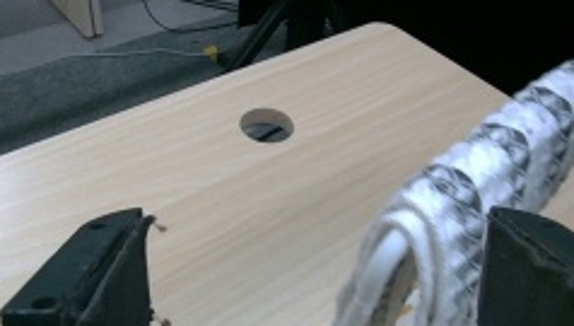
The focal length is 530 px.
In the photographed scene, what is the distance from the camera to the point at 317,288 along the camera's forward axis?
0.359 metres

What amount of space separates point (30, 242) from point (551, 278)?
0.356 m

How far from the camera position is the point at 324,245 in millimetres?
389

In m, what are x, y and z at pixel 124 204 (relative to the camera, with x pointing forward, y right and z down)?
(0.392, -0.123, 0.031)

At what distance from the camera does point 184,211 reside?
39.5 cm

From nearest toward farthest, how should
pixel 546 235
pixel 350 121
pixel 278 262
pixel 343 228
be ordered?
pixel 546 235
pixel 278 262
pixel 343 228
pixel 350 121

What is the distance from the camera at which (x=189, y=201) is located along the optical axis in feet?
1.320

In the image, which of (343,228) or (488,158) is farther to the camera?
(343,228)

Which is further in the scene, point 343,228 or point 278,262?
point 343,228

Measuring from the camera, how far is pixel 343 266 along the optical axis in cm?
37.6

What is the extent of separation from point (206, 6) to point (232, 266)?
5.399ft

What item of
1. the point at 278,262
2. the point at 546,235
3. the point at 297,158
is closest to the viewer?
the point at 546,235

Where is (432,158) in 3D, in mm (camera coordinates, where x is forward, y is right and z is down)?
(476, 131, -4)

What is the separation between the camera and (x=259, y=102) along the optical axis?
504 millimetres

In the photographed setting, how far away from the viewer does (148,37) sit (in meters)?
1.686

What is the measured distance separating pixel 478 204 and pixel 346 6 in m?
1.432

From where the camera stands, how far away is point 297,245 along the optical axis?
15.18 inches

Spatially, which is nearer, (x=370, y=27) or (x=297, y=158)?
(x=297, y=158)

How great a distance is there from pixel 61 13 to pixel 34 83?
381 mm

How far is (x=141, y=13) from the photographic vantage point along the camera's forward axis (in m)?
1.783

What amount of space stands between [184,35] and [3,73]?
551 millimetres

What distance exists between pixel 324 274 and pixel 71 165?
218 mm

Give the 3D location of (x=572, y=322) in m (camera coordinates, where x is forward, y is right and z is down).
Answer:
(0.072, 0.040, 0.022)
